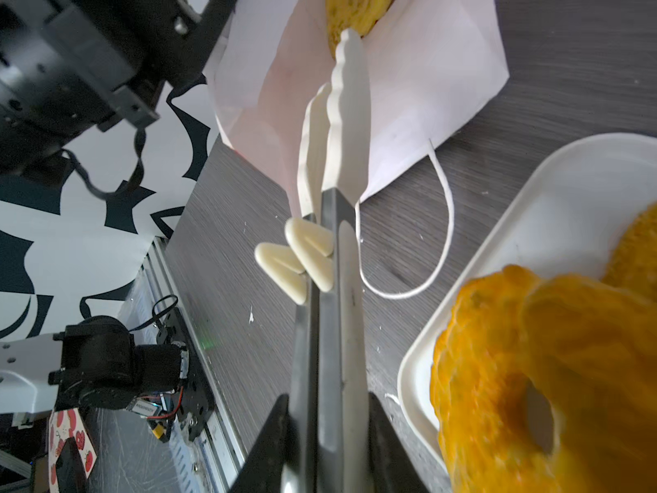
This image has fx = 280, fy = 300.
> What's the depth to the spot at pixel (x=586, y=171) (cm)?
17.6 centimetres
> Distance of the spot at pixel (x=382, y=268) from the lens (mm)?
255 millimetres
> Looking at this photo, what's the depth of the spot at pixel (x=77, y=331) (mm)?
325 millimetres
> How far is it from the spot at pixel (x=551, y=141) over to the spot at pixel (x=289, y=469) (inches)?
9.5 inches
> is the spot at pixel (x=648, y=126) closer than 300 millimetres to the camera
Yep
